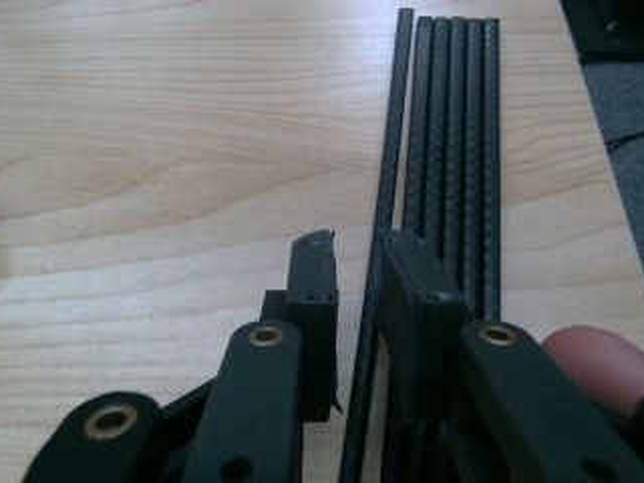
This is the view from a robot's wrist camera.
depth check: the spot at pixel column 39, row 131 vs the spot at pixel column 206, row 230, which is farther
the spot at pixel column 39, row 131
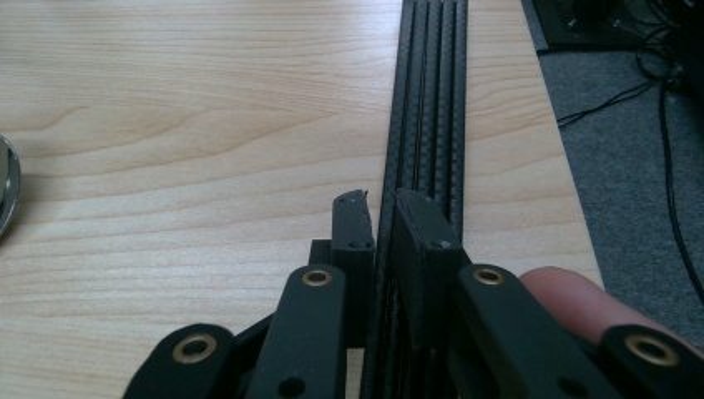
depth check: the spot at pixel column 565, row 85 vs the spot at pixel column 125, row 97, which is farther
the spot at pixel column 565, row 85
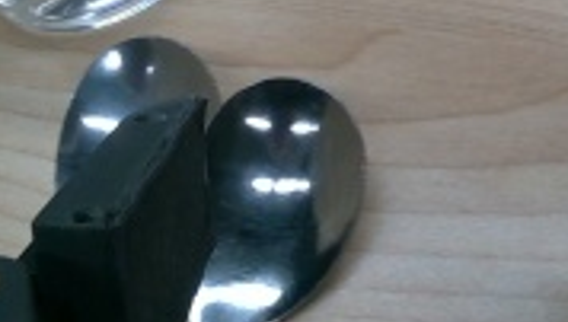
depth check: the spot at pixel column 253, row 240 vs the spot at pixel column 199, row 259, which is farther
the spot at pixel column 253, row 240
